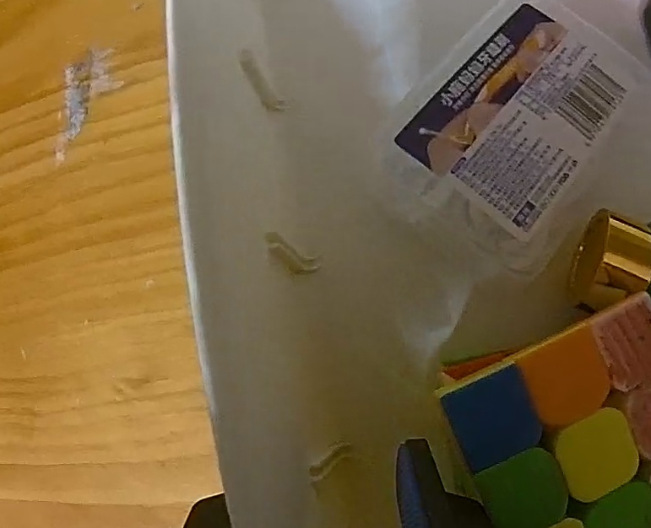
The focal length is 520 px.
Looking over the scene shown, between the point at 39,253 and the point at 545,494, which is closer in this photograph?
the point at 545,494

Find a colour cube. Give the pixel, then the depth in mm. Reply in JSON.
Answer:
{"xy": [577, 435], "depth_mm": 95}

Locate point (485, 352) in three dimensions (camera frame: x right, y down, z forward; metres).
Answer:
(0.049, 0.027, 0.151)

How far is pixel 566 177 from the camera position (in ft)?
0.419

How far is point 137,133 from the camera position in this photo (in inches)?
7.38

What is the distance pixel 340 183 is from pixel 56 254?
111 millimetres

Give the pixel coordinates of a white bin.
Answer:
[248, 233]

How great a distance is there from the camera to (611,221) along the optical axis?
0.125 meters

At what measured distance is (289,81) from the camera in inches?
7.10

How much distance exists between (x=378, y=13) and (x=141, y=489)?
195mm

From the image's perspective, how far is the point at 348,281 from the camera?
16.2cm

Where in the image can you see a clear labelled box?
(510, 123)

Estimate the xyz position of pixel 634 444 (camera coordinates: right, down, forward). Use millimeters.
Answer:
(67, 38, 93)

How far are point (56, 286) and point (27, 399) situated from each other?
0.045 metres

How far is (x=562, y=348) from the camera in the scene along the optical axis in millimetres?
100

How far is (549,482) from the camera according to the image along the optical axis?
9.3 centimetres

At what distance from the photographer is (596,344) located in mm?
99

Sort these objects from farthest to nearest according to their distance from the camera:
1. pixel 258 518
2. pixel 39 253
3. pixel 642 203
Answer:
pixel 39 253 → pixel 642 203 → pixel 258 518

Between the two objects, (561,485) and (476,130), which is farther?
(476,130)

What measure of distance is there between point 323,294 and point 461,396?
0.227 ft
